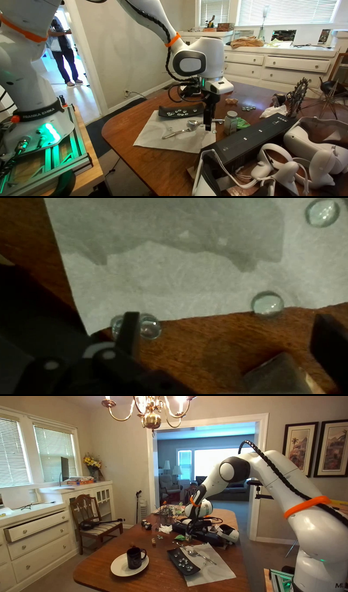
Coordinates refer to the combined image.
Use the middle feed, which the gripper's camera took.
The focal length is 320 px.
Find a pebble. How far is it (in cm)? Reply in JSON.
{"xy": [322, 214], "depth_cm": 20.3}
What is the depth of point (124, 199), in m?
0.206
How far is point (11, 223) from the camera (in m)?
0.218
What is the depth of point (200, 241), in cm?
21.4
